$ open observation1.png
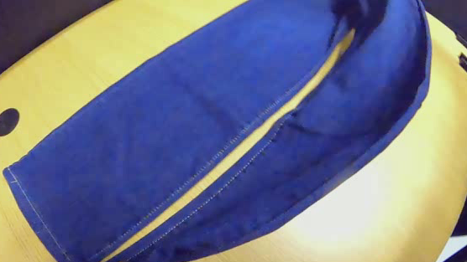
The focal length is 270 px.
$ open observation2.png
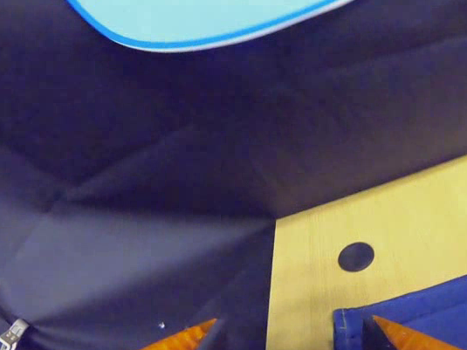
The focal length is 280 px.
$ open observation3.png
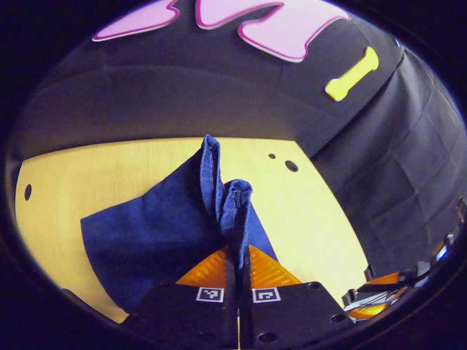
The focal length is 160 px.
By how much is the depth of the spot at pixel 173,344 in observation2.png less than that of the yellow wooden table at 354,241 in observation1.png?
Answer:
0.147 meters
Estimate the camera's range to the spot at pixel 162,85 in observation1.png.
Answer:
0.353 meters
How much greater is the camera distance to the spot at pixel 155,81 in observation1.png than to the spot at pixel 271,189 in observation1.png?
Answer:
0.076 meters
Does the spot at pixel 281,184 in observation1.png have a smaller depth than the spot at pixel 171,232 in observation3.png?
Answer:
No
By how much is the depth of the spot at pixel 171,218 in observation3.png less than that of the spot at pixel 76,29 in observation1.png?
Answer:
0.222 meters
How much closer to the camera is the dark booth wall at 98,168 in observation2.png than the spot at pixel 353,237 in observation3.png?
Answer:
0.081 meters
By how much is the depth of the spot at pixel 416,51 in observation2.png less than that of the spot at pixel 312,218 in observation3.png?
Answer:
0.180 meters
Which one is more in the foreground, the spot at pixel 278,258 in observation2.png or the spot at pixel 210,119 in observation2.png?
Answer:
The spot at pixel 210,119 in observation2.png
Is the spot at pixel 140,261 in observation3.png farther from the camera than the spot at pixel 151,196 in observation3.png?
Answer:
No
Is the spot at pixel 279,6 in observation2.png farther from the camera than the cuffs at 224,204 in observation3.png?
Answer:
Yes
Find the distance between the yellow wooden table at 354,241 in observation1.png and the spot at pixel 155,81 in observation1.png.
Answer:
0.344 meters
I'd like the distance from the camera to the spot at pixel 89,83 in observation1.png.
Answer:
0.356 meters
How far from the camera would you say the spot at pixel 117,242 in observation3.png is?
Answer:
0.167 meters
